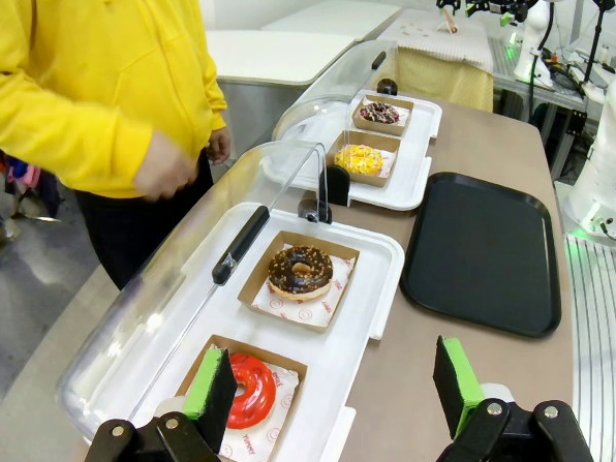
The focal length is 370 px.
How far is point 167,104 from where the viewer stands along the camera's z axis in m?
0.60

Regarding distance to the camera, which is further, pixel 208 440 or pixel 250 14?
pixel 250 14

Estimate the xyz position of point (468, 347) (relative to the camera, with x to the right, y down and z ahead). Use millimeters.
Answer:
(217, 157, 458)

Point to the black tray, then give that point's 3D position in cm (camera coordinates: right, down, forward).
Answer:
(483,250), at (29.5, 3.2, 58.5)

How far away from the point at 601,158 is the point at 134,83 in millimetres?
982

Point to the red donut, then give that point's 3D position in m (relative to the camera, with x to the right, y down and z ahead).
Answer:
(250, 390), at (-0.064, 0.178, 0.391)

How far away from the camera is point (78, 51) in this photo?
43.2 centimetres

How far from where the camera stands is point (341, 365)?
0.45 m

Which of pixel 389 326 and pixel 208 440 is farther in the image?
pixel 389 326

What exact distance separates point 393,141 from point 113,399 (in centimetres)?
70.0

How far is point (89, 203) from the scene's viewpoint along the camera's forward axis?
63.4 centimetres

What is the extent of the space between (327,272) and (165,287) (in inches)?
9.18

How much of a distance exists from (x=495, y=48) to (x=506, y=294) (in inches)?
59.61

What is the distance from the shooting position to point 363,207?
0.67 metres

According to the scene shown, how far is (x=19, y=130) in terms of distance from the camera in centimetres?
35.8

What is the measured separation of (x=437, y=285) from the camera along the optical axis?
1.760 ft

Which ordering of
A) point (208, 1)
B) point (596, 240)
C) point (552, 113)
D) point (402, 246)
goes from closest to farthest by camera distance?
point (402, 246) → point (596, 240) → point (552, 113) → point (208, 1)

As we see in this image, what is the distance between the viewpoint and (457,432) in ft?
0.32

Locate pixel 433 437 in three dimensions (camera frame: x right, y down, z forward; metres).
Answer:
(0.147, 0.240, 0.374)
